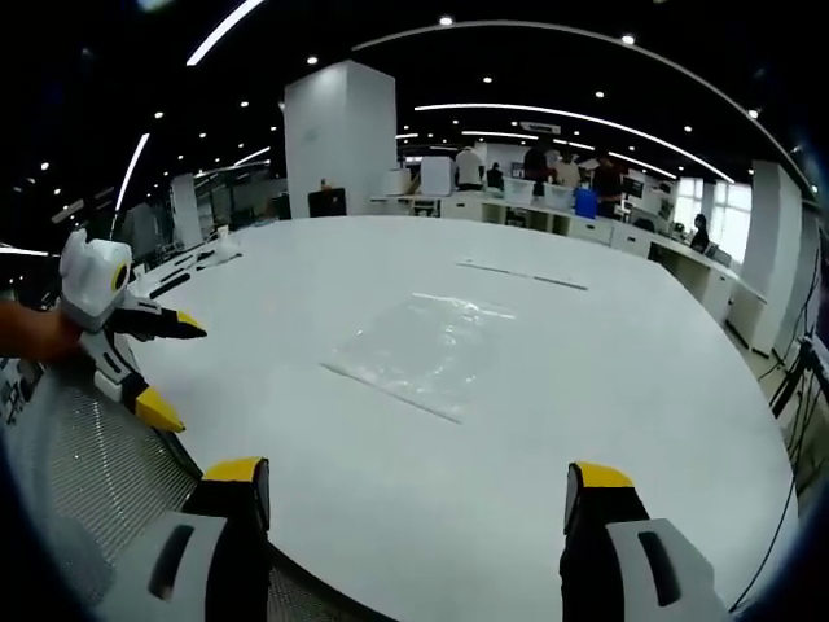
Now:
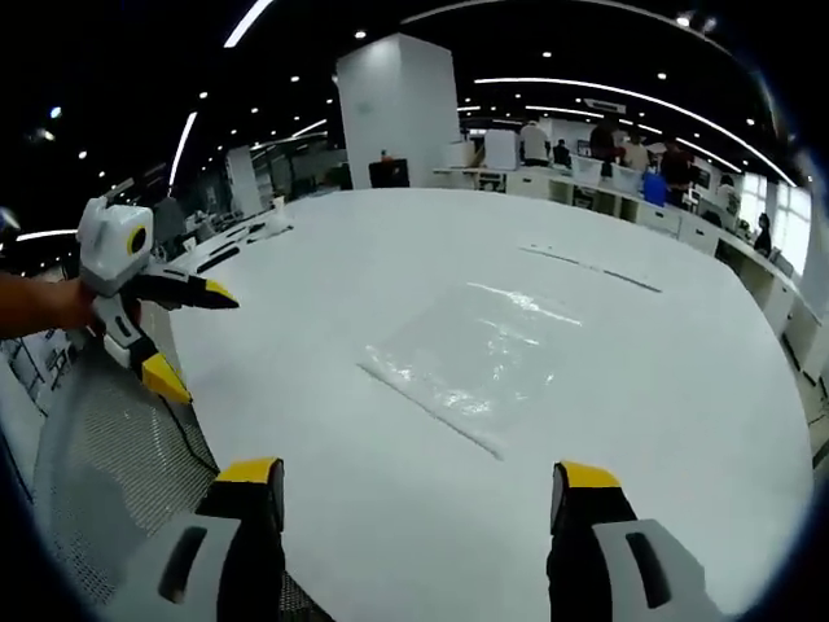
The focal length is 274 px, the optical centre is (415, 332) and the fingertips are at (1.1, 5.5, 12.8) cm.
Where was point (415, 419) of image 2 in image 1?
[380, 401]
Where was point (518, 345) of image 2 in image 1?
[464, 339]
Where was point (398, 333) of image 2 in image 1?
[354, 337]
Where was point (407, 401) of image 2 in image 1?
[370, 388]
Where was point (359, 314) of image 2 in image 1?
[316, 324]
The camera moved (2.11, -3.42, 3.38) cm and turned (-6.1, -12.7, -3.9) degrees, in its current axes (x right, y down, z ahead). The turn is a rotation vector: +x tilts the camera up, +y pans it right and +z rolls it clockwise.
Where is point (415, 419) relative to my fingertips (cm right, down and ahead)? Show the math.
Match in image 1: (380, 401)
Lens distortion: small
Without the rotation = (380, 401) rotated by (6.1, 12.7, 3.9) degrees = (438, 370)
Shift in y = 370 − 419 = -49 px
Pixels from centre = 370 − 332 = 38 px
Depth = (focal length × move down − pixels from centre × move ahead) ÷ shift = (274 × (-3.42) − 38 × 3.38) ÷ (-49) = (-937.08 − 128.44) ÷ (-49) = -1065.52 ÷ (-49) = 21.7 cm
Right of the camera ≈ 0.0 cm
Down from the camera ≈ 7.1 cm
Offset = (right, down, depth) − fingertips = (0.0, 7.1, 21.7) − (1.1, 5.5, 12.8) = (-1.1, 1.6, 8.9) cm
Is that point where the fingertips would close? no
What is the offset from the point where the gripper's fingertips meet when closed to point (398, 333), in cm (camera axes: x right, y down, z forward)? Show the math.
Match in image 1: (354, 337)
Lens distortion: small
Without the rotation = (354, 337) rotated by (6.1, 12.7, 3.9) degrees = (416, 306)
Shift in y = 306 − 333 = -27 px
Pixels from centre = 306 − 332 = -26 px
Depth = (focal length × move down − pixels from centre × move ahead) ÷ shift = (274 × (-3.42) − (-26) × 3.38) ÷ (-27) = (-937.08 − (-87.88)) ÷ (-27) = -849.2 ÷ (-27) = 31.5 cm
Right of the camera = (x − centre x) × depth ÷ focal length = (398 − 415) × 31.5 ÷ 274 = -2.0 cm
Down from the camera = (y − centre y) × depth ÷ focal length = (333 − 332) × 31.5 ÷ 274 = 0.1 cm
Offset = (right, down, depth) − fingertips = (-2.0, 0.1, 31.5) − (1.1, 5.5, 12.8) = (-3.1, -5.4, 18.7) cm
Is that point where the fingertips would close? no
